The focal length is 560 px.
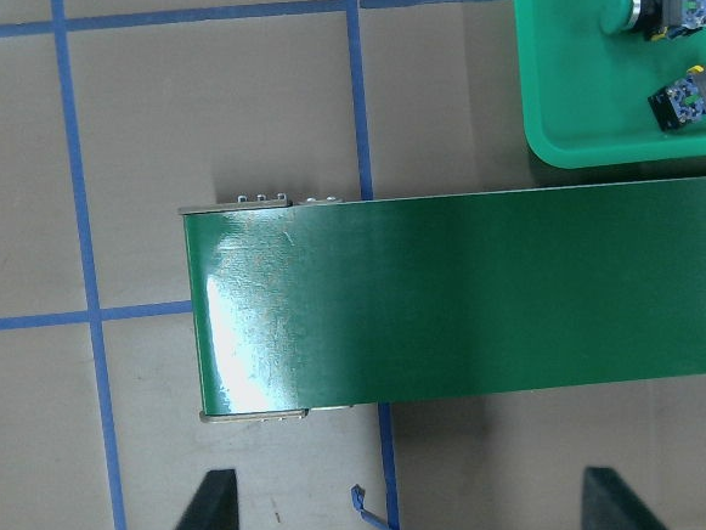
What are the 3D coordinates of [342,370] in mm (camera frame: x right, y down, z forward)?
(-8, 77, 413)

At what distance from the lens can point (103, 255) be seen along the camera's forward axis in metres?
0.48

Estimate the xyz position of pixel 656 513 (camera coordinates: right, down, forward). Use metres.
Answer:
(0.275, 0.225, 0.498)

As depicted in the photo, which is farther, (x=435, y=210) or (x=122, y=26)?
(x=122, y=26)

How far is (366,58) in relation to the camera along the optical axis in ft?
1.54

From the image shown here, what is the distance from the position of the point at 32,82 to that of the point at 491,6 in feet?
1.26

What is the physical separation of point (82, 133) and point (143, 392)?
22.4 cm

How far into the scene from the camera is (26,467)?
19.44 inches

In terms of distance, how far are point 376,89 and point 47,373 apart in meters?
0.37

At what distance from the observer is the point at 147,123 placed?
47.3 cm

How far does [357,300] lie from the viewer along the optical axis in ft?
1.34

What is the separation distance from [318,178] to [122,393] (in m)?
0.25

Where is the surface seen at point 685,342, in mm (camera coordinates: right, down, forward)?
(249, 58, 412)

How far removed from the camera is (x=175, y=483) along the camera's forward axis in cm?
49.5

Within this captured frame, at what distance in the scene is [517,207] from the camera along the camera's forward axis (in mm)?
404

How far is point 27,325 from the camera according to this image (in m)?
0.48

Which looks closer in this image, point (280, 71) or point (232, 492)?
point (232, 492)

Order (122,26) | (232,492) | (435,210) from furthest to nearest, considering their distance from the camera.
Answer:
(122,26), (435,210), (232,492)

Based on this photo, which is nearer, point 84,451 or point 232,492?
point 232,492

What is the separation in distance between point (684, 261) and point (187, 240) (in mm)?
365

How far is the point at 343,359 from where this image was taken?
41.2 cm

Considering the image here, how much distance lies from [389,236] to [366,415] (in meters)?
0.17

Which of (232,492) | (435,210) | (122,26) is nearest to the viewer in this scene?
(232,492)
